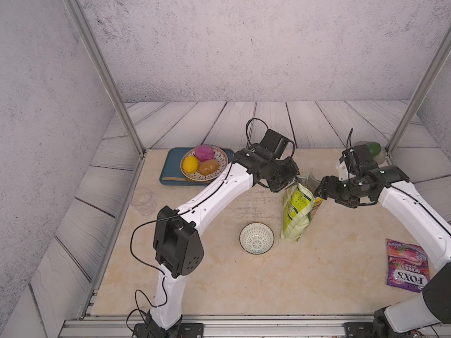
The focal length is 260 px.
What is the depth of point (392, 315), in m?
0.63
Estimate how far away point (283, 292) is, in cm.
83.9
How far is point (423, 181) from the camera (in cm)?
105.5
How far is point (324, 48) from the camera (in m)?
0.92
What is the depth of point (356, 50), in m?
0.92
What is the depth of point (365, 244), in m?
0.94
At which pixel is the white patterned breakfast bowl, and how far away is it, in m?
(256, 238), 0.940 m
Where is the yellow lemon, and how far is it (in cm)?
(190, 164), 111.2 cm
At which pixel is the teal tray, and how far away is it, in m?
(171, 167), 1.160 m
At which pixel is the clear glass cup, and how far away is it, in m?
(141, 196), 1.031 m
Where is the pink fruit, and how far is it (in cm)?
(203, 152), 113.1 cm
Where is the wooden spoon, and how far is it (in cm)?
(166, 178), 112.9 cm
